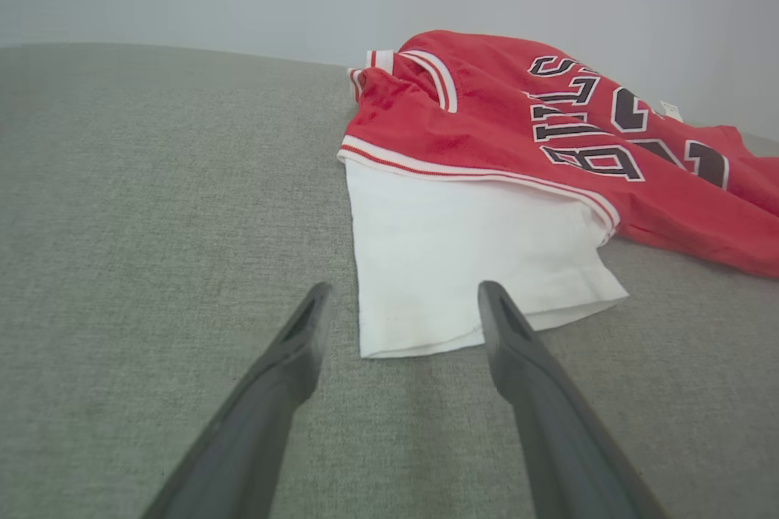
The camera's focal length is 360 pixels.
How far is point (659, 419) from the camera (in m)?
0.15
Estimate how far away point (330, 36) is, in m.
0.50
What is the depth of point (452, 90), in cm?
28.6
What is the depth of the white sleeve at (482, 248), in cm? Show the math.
Real span ~ 13.2 cm
Opposite edges: (354, 259), (608, 239)
Span in the image = sqrt((608 - 354)**2 + (259 - 239)**2) = 255 px
Depth = focal length * real span / span in the image = 360 * 13.2 / 255 = 18.6 cm
